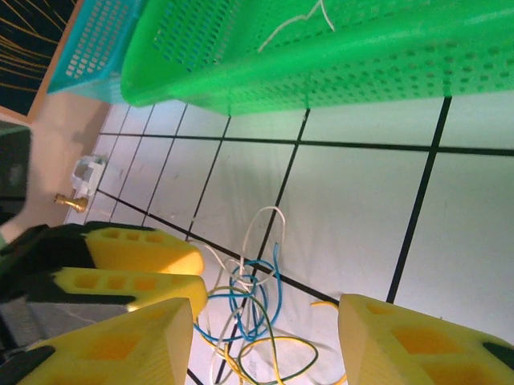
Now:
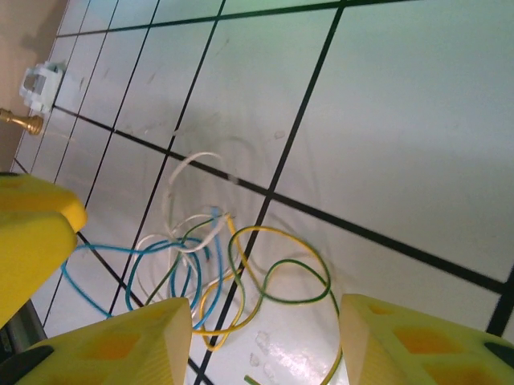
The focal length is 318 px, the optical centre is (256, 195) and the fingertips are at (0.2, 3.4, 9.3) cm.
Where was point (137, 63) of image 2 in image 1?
[165, 164]
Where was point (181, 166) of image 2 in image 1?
[199, 244]
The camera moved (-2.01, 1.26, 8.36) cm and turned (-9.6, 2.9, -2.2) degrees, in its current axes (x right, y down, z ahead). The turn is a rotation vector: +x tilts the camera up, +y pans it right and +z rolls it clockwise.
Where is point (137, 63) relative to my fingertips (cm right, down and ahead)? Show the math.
Match in image 1: (165, 164)
Lens distortion: small
Corrected for the turn = (165, 164) rotated by (9.6, -2.9, 2.2) degrees = (146, 104)
Shift in y = 104 − 63 = 41 px
Pixels from centre = 104 − 195 = -91 px
Depth = (focal length × move down − pixels from centre × move ahead) / shift = (318 × 1.26 − (-91) × 8.36) / 41 = (400.68 − (-760.76)) / 41 = 1161.44 / 41 = 28.3 cm
Right of the camera ≈ -10.7 cm
Down from the camera ≈ -11.9 cm
From the fingertips = (right, down, depth) − fingertips = (-10.7, -11.9, 28.3) − (0.2, 3.4, 9.3) = (-10.9, -15.3, 19.0) cm
Between the fingers? no
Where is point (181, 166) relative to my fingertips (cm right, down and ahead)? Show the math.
Match in image 1: (199, 244)
Lens distortion: small
Corrected for the turn = (199, 244) rotated by (9.6, -2.9, 2.2) degrees = (182, 188)
Shift in y = 188 − 166 = 22 px
Pixels from centre = 188 − 195 = -7 px
Depth = (focal length × move down − pixels from centre × move ahead) / shift = (318 × 1.26 − (-7) × 8.36) / 22 = (400.68 − (-58.52)) / 22 = 459.2 / 22 = 20.9 cm
Right of the camera = (x − centre x) × depth / focal length = (181 − 256) × 20.9 / 318 = -4.9 cm
Down from the camera = (y − centre y) × depth / focal length = (166 − 195) × 20.9 / 318 = -1.9 cm
From the fingertips = (right, down, depth) − fingertips = (-4.9, -1.9, 20.9) − (0.2, 3.4, 9.3) = (-5.1, -5.3, 11.6) cm
Between the fingers? no
